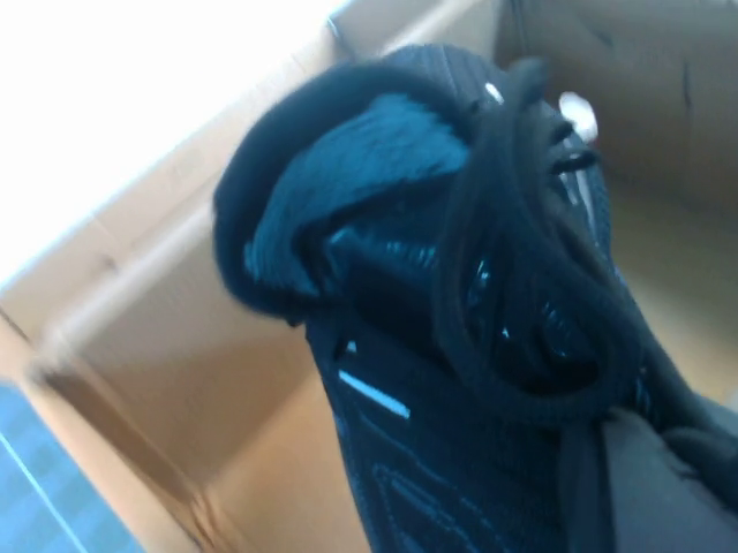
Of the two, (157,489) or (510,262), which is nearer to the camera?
(510,262)

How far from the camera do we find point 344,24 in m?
0.542

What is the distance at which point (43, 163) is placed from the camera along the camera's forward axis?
449mm

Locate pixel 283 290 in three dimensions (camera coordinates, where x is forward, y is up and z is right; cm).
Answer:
(13.7, 0.0, -1.6)

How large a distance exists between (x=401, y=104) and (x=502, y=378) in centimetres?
5.0

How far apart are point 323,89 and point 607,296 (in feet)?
0.194

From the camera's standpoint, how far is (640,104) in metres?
0.375

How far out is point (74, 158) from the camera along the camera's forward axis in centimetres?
46.2

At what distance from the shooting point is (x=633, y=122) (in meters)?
0.388

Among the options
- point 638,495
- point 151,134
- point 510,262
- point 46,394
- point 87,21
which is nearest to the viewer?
point 638,495

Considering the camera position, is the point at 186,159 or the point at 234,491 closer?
the point at 234,491

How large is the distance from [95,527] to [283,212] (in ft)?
1.086

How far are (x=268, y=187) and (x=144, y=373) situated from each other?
0.714ft

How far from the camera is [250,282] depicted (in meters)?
0.134

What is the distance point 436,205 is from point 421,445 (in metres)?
0.047

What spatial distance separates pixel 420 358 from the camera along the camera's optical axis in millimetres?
134

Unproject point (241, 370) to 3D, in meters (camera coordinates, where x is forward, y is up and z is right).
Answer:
(0.360, -0.041, -0.064)

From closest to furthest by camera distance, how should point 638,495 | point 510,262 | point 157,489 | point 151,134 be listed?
point 638,495
point 510,262
point 157,489
point 151,134

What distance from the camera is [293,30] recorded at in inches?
21.13

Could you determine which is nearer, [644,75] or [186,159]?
[644,75]

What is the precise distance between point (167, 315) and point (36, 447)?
192mm

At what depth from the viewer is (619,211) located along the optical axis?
413mm

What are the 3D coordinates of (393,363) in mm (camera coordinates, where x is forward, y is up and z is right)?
(137, -14, 6)
